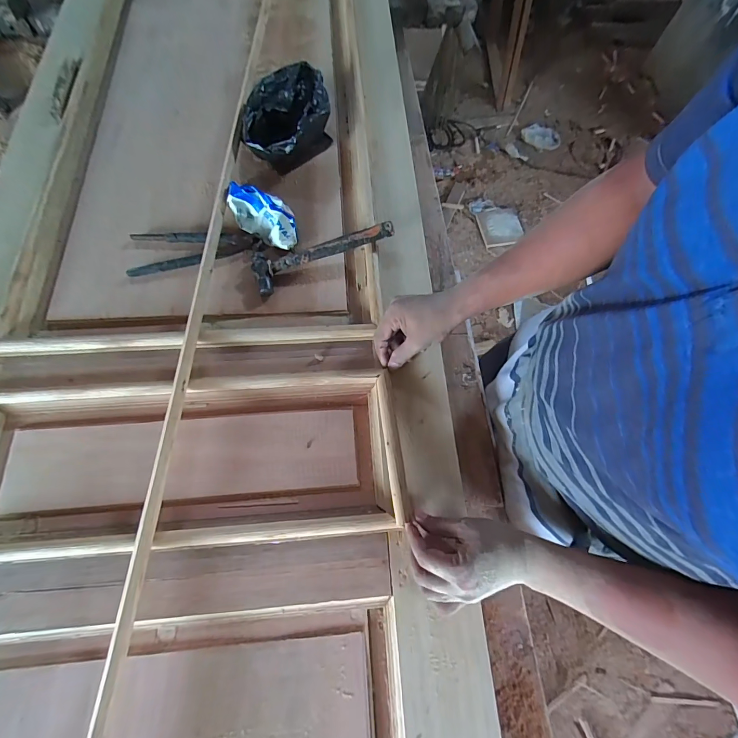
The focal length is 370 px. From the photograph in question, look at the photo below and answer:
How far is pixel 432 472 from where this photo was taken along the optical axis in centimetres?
52.9

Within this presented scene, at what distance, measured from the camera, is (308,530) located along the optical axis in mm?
475

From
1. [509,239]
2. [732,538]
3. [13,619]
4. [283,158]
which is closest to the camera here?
[732,538]

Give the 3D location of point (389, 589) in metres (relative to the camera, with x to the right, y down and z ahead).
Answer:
(0.025, 0.274, 0.465)

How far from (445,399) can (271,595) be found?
348 millimetres

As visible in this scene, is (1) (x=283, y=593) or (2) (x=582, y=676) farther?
(2) (x=582, y=676)

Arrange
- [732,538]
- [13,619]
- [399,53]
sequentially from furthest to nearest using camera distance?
[399,53], [13,619], [732,538]

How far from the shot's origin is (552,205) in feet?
6.42

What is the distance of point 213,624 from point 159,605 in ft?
0.23

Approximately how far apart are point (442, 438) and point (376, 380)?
128 millimetres

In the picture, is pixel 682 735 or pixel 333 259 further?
pixel 682 735

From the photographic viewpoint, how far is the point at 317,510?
0.51 metres

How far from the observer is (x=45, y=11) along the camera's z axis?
0.98 meters

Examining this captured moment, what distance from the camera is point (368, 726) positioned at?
0.42 meters

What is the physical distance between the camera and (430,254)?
77.2 cm

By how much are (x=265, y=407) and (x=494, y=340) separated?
4.039ft

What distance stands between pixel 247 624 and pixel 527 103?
2.91 metres

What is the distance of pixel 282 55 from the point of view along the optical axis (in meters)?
0.89

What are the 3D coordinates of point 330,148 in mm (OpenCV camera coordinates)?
(-77, -445, 754)

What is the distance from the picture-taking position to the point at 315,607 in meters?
0.46

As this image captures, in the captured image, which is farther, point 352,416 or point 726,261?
point 352,416

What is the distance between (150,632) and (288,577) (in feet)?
0.57

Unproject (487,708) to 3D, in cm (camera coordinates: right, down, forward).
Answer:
(13.7, 39.1, 43.1)
